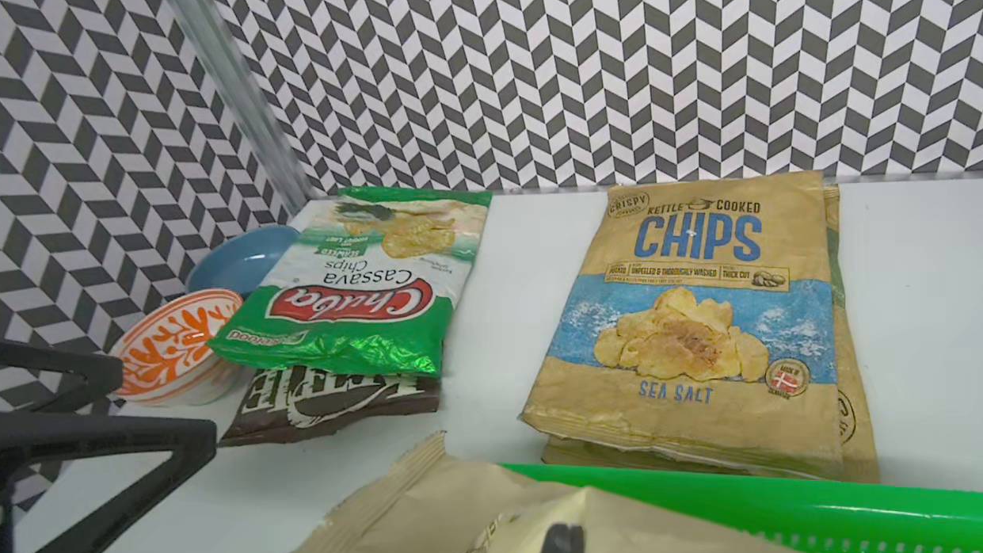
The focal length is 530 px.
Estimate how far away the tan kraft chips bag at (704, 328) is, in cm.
40.5
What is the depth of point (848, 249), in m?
0.491
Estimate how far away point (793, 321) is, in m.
0.404
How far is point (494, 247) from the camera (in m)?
0.585
